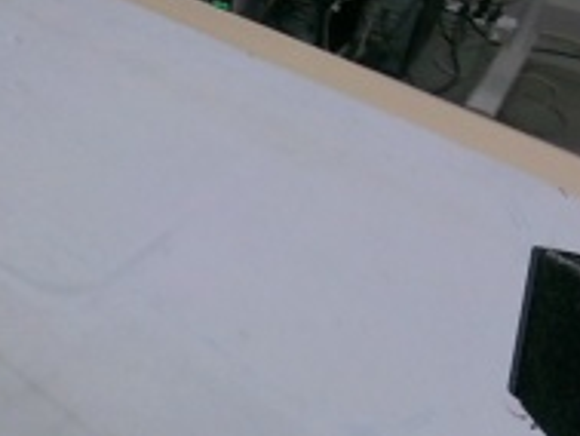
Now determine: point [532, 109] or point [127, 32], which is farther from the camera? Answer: point [532, 109]
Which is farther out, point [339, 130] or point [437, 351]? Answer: point [339, 130]
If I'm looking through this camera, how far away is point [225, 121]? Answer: ~37.5 cm
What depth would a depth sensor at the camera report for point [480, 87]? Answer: ~170.2 cm
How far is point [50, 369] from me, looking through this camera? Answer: ~23.4 cm
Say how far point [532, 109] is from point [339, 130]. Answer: ~152.0 cm
